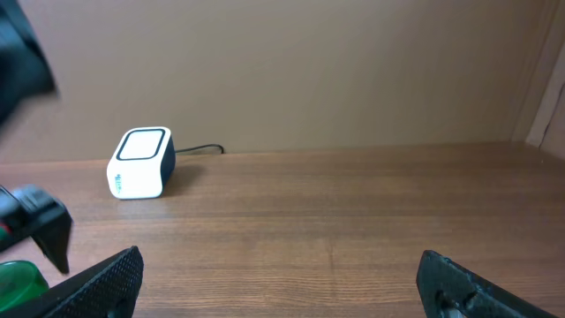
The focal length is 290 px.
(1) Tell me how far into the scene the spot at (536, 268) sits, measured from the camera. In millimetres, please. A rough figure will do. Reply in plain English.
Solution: The camera's distance to the spot at (536, 268) comes out to 315 mm.
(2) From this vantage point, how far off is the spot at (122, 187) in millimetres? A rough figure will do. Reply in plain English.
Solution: The spot at (122, 187) lies at roughly 471 mm from the camera.
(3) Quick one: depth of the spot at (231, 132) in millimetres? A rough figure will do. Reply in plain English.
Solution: Seen from the camera, the spot at (231, 132) lies at a depth of 620 mm.
